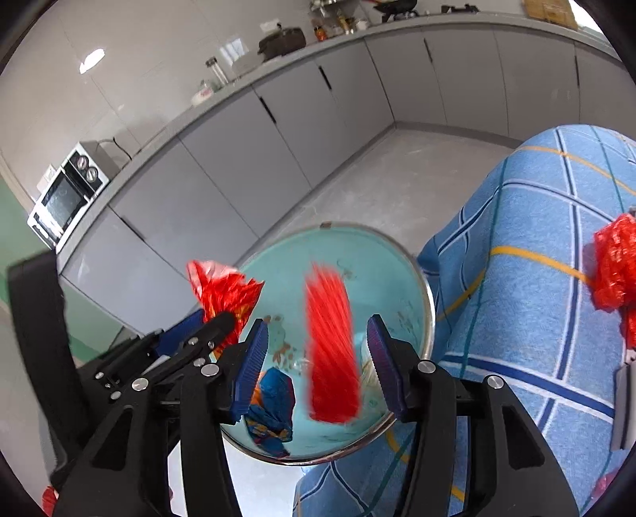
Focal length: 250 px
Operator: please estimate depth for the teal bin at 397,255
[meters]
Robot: 0.192 meters
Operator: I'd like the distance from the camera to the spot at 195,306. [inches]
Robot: 44.5 inches
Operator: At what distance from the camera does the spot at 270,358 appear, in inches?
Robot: 12.0 inches
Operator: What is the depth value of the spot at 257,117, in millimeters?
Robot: 942 millimeters
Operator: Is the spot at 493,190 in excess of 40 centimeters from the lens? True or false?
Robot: false
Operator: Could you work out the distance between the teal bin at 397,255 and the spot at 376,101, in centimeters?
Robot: 154.0 centimeters
